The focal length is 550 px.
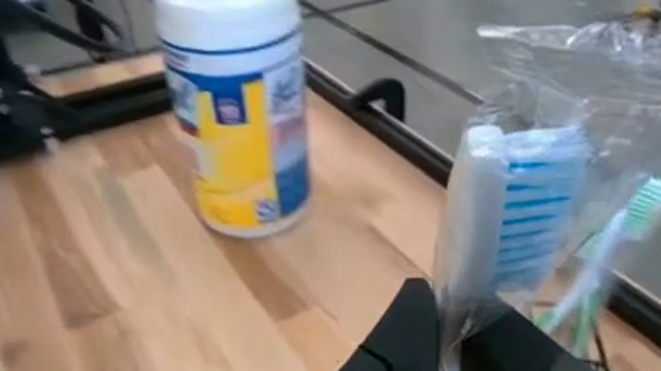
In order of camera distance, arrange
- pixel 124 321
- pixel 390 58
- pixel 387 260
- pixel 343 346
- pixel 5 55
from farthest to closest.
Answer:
pixel 390 58 → pixel 5 55 → pixel 387 260 → pixel 124 321 → pixel 343 346

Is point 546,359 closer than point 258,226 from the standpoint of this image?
Yes

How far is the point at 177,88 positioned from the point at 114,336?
0.194m

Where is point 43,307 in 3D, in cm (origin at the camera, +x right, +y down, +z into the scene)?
(-22.6, 9.7, 45.9)

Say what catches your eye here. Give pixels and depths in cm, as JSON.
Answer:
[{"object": "wrapped brush", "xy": [504, 215], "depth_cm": 7.3}]

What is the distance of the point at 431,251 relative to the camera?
1.610ft

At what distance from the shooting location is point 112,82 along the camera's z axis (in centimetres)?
75.3

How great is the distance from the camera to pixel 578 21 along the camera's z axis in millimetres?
3289

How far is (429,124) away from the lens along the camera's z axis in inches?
92.38

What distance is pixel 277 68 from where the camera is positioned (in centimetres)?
43.0

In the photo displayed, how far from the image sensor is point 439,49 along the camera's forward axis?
3.001 meters

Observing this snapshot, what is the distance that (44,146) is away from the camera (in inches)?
25.33

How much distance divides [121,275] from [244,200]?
0.120m

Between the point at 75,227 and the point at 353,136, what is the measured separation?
0.303 meters

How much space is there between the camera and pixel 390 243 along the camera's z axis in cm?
50.2

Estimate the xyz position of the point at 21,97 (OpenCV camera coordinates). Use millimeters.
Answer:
(-344, -98, 665)

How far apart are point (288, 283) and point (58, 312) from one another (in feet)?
0.589

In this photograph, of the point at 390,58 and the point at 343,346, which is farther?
the point at 390,58
